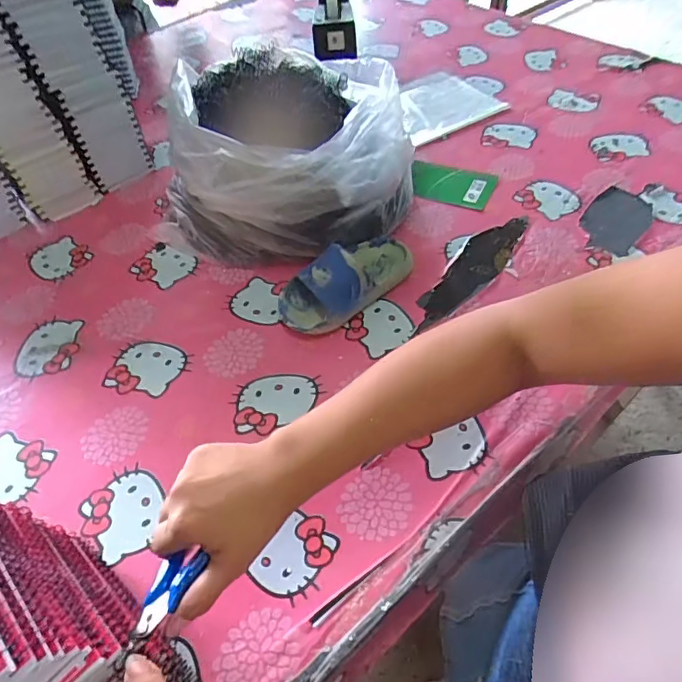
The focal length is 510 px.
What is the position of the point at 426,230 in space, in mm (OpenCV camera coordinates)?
(114, -148, 684)

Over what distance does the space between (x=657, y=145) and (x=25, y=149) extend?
0.888 metres

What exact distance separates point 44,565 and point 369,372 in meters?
0.242

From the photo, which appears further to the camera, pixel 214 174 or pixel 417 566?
pixel 214 174

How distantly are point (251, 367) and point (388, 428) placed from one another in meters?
0.244

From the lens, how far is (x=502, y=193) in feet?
2.346

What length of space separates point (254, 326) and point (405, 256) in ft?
0.672

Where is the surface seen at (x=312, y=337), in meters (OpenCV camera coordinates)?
(-0.033, -0.004, 0.578)

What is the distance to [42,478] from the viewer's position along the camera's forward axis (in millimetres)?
503

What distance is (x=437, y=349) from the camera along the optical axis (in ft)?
1.191

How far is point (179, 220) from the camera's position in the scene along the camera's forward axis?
0.695 m

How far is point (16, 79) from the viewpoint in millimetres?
650

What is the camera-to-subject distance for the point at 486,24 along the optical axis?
1.034 meters

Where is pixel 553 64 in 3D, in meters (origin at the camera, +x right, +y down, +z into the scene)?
(0.379, -0.494, 0.917)

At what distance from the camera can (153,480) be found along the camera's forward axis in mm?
492

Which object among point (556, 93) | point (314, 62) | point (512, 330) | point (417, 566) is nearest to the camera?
point (512, 330)

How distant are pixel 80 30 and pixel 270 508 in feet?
2.209

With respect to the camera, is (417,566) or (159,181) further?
(159,181)

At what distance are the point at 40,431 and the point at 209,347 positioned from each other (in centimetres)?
19.1

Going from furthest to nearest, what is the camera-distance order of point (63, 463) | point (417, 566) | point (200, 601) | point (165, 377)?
point (165, 377) → point (63, 463) → point (417, 566) → point (200, 601)

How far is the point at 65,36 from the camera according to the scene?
0.659 meters

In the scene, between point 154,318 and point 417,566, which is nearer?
point 417,566

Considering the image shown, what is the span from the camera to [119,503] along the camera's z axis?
0.481 metres
